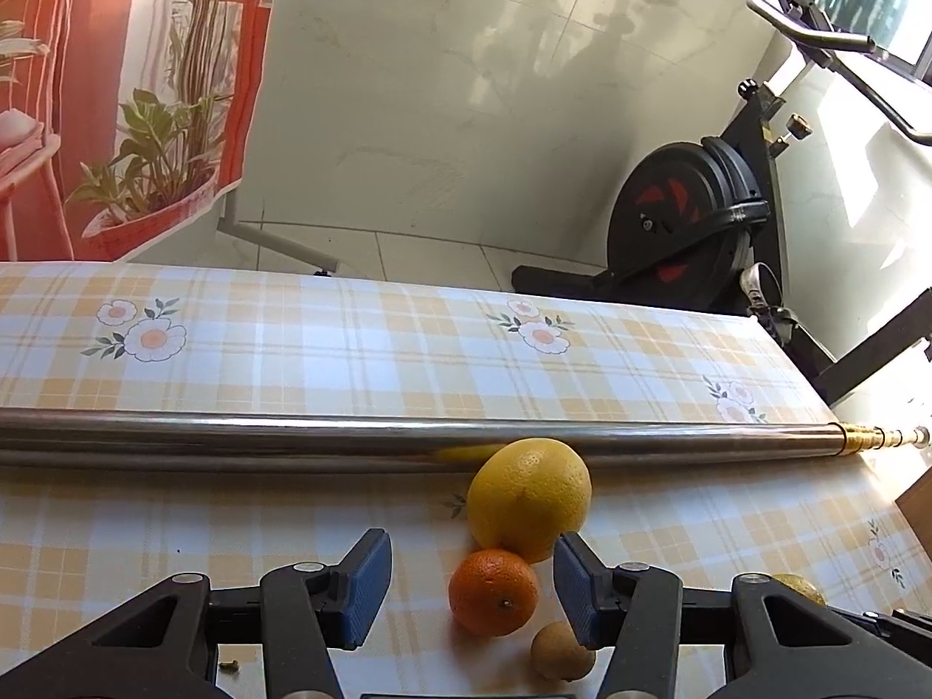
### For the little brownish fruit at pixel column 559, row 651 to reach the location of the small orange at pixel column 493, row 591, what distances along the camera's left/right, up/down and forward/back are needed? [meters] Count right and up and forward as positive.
(-0.028, 0.028, 0.000)

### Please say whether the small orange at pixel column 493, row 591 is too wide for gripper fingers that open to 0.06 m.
Nope.

